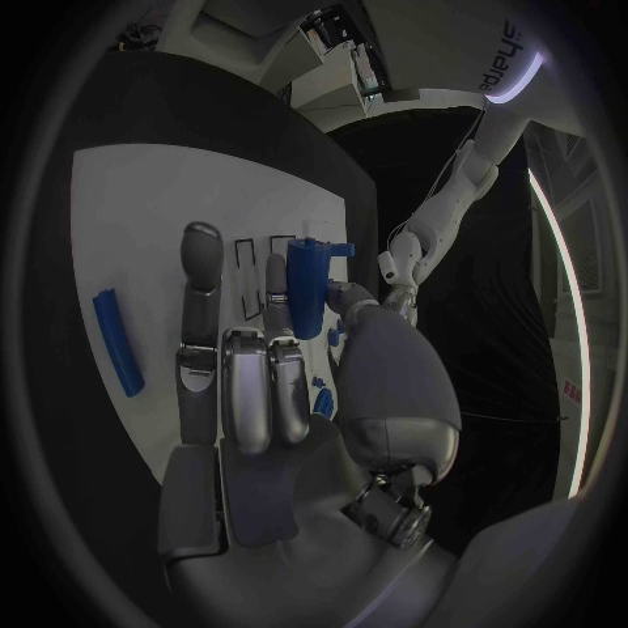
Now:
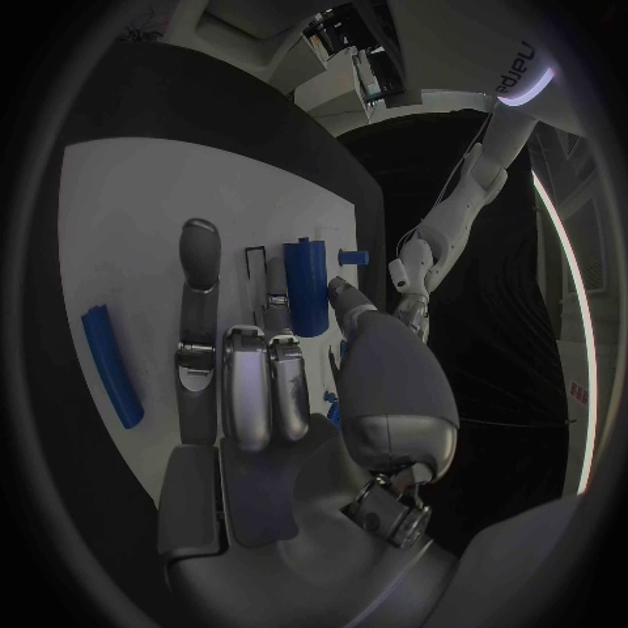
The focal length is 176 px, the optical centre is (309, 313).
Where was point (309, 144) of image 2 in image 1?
[299, 142]
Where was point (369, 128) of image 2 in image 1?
[366, 122]
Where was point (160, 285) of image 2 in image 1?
[162, 274]
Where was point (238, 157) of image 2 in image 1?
[231, 159]
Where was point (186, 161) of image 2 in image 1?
[184, 164]
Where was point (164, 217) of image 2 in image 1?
[165, 215]
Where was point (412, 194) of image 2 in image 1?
[407, 189]
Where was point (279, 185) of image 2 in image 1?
[269, 182]
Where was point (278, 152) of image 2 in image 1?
[268, 152]
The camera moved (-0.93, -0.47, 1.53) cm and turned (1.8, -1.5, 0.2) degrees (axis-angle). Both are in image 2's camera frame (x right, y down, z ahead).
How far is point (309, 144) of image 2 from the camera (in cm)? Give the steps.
In image 1: (299, 142)
Lens distortion: small
Corrected for the turn = (299, 142) rotated by (-1.8, 1.5, -0.2) degrees = (303, 153)
Parallax in y = 153 - 144 = 9 px, too small to triangulate
Estimated depth ~ 19.2 cm
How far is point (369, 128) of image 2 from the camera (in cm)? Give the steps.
In image 1: (366, 122)
Lens distortion: too large to triangulate
Estimated depth ~ 103.1 cm
